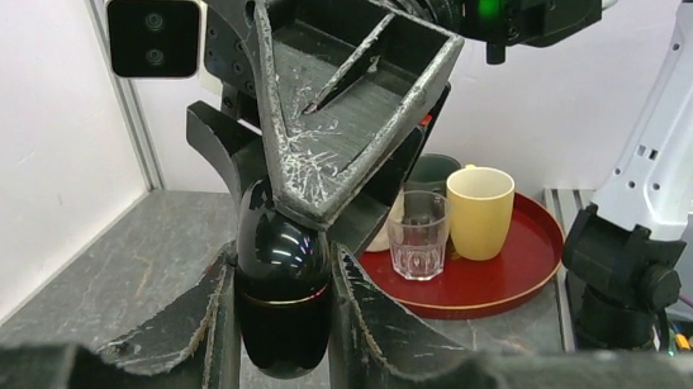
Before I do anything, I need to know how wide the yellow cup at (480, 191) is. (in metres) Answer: 0.071 m.
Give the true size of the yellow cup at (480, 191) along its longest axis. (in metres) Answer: 0.120 m.
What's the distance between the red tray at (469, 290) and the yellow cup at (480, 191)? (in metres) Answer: 0.126 m.
